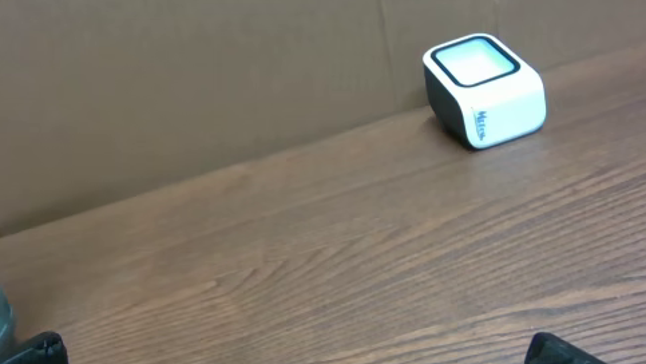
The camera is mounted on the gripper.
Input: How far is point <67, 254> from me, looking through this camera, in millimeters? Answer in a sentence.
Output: The range from the camera to point <67, 254> is 517mm.
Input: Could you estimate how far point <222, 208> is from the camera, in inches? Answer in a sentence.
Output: Point <222, 208> lies at roughly 20.5in from the camera.
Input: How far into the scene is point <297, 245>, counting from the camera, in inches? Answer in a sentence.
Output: The z-distance from the camera to point <297, 245> is 16.4in.
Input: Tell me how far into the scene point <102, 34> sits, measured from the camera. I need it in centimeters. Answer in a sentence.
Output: From the lens, point <102, 34> is about 54.9cm away.
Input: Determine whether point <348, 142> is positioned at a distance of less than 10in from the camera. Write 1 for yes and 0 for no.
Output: 0
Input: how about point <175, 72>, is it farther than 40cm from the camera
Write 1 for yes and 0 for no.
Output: 1
